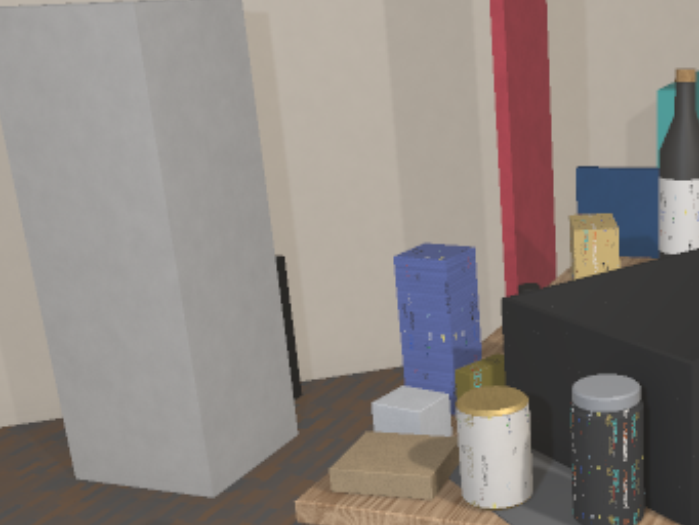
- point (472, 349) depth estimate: 130.7 centimetres
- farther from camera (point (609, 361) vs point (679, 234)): Point (679, 234)
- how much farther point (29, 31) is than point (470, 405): 166.9 centimetres
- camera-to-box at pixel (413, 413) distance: 117.5 centimetres
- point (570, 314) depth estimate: 120.7 centimetres
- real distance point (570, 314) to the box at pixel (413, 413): 22.0 centimetres
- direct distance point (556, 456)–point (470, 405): 16.3 centimetres
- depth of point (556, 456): 112.3 centimetres
